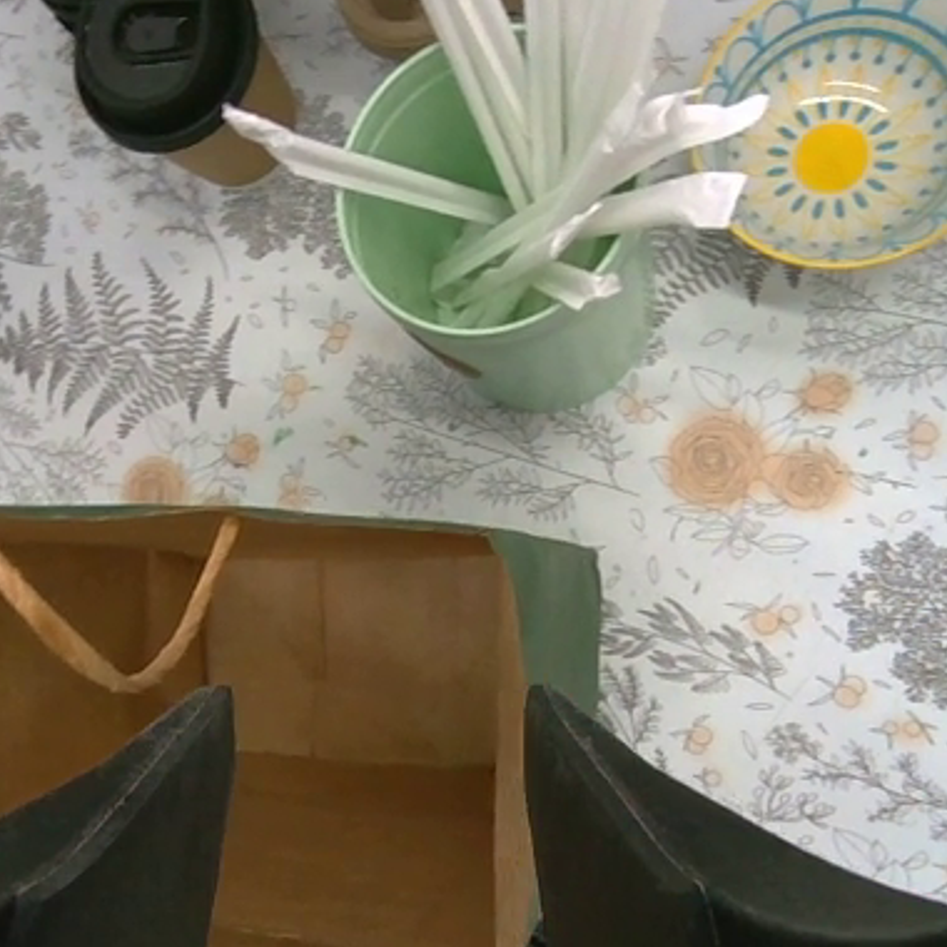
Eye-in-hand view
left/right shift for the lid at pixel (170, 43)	9.2 cm left
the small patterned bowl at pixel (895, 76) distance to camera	41.3 cm
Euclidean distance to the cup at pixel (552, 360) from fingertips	25.7 cm
